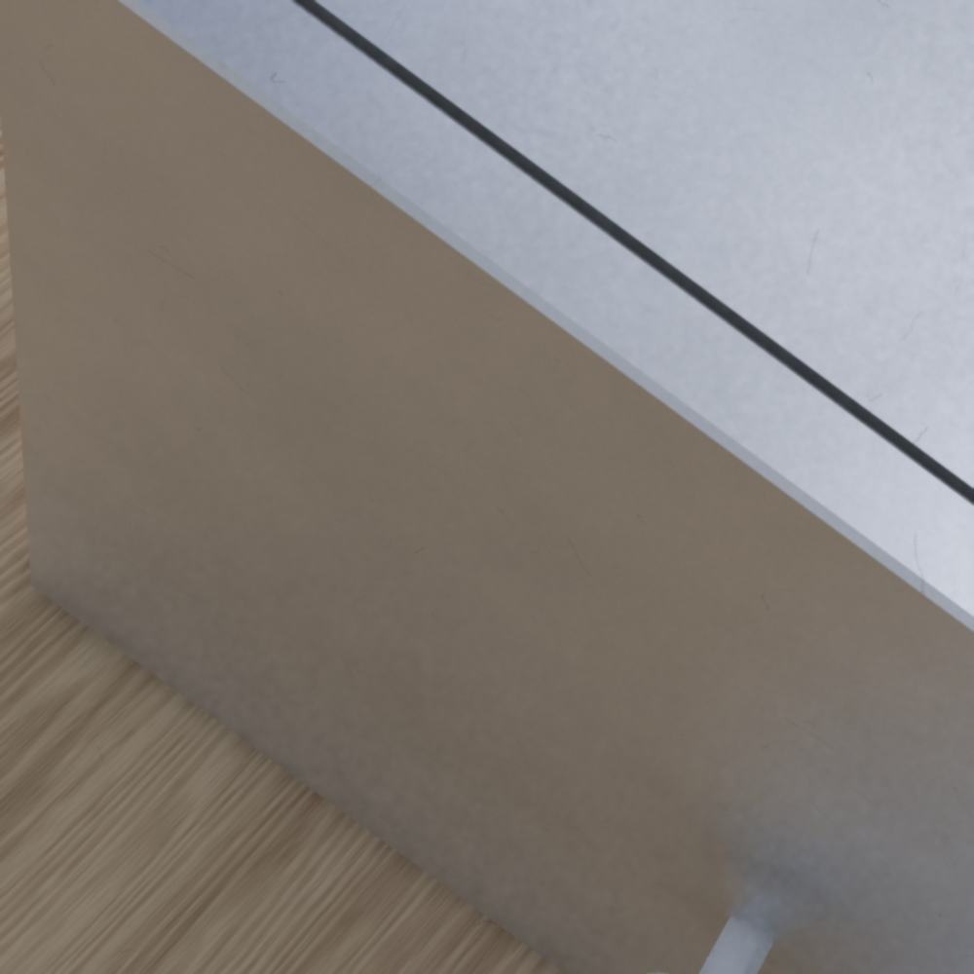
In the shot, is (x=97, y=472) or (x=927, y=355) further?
(x=97, y=472)

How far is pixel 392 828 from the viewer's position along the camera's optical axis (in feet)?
1.392

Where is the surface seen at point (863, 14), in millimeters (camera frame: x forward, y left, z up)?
(198, -49, 61)

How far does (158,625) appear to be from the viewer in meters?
0.392

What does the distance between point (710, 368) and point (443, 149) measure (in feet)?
0.130

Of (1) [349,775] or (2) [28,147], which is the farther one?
(1) [349,775]

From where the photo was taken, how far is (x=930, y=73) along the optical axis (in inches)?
7.77

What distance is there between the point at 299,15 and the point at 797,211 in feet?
0.208

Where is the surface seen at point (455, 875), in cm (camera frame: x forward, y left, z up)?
(42.5, 0.9, -10.8)

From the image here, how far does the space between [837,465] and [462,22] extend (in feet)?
0.224

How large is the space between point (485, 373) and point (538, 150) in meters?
0.029

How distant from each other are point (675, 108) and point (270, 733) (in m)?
0.271

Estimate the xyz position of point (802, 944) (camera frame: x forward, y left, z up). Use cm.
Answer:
(29.9, -6.2, -9.0)

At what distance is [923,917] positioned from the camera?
0.252m

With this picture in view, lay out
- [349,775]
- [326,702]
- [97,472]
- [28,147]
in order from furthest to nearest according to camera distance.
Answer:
[349,775]
[326,702]
[97,472]
[28,147]

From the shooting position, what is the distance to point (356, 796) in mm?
417

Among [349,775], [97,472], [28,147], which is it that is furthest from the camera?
[349,775]

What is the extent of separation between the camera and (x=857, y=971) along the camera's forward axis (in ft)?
0.960

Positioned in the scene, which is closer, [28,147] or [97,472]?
[28,147]

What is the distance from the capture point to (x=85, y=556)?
379mm

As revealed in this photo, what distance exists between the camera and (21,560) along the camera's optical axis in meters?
0.446

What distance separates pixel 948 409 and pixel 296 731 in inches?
9.91

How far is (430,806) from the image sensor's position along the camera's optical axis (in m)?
0.380
